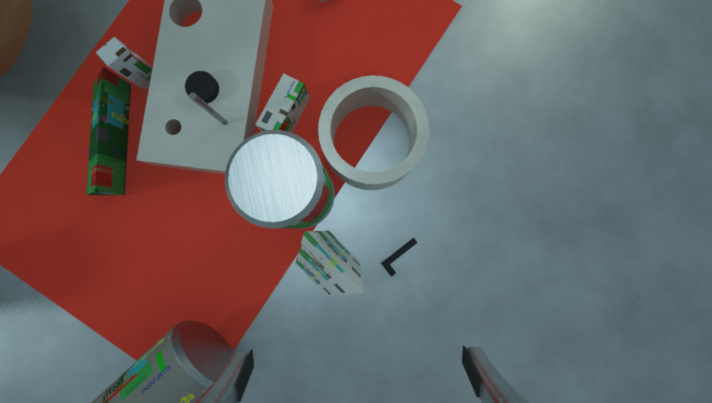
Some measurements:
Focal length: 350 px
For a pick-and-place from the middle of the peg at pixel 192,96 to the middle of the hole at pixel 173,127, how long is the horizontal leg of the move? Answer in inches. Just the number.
1.9

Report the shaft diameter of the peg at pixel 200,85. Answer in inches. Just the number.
1.1

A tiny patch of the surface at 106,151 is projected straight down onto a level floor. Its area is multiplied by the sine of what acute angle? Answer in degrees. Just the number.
0

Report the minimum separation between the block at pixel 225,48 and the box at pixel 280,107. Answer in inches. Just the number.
0.5

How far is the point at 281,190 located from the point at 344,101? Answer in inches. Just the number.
5.0

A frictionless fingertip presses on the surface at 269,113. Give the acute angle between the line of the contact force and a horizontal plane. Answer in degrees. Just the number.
90

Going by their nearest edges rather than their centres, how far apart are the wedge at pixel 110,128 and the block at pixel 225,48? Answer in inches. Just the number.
1.0

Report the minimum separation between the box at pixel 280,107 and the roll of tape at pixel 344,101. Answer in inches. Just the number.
1.1

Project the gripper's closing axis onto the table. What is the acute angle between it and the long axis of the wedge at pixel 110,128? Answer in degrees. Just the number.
89

